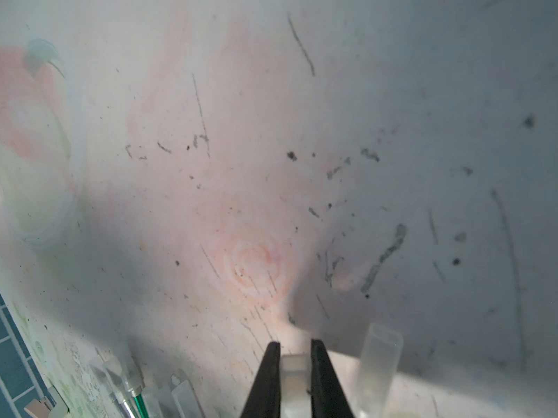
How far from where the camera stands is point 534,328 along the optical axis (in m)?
0.060

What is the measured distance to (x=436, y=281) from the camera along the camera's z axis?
0.231 ft

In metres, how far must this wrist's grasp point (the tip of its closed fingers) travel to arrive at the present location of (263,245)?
0.041

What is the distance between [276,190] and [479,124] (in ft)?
0.206

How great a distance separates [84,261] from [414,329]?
253 mm

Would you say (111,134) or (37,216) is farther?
(37,216)

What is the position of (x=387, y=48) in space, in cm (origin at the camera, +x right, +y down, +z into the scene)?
(2.9, -4.0, 6.3)

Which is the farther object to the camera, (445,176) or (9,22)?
(9,22)

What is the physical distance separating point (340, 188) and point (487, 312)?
5.5 cm

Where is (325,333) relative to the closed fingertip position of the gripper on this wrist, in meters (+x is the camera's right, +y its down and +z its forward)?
(0.015, -0.004, 0.004)

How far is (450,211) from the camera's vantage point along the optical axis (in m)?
0.064

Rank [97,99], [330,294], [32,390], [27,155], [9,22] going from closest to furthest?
[330,294] < [97,99] < [9,22] < [27,155] < [32,390]

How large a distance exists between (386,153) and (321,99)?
25 millimetres

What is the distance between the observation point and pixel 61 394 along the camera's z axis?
0.453 meters

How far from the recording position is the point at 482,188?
0.194 feet

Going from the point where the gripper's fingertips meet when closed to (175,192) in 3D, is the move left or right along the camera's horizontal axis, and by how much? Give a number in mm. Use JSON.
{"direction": "left", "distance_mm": 57}

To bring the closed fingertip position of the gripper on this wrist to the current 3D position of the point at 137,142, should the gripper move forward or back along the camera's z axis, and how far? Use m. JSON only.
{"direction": "forward", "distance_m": 0.035}

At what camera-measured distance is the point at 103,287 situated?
0.673 feet

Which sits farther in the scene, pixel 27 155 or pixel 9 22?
pixel 27 155

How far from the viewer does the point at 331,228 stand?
3.30 inches

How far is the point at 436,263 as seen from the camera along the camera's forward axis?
6.9 cm

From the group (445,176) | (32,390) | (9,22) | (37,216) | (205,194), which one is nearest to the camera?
(445,176)

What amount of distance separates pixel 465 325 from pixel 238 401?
0.138 meters

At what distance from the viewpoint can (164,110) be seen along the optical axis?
11.2 cm

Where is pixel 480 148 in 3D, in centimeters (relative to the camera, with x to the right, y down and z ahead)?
(5.1, -1.4, 5.8)

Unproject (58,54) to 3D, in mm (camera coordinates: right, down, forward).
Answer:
(-126, -83, 144)
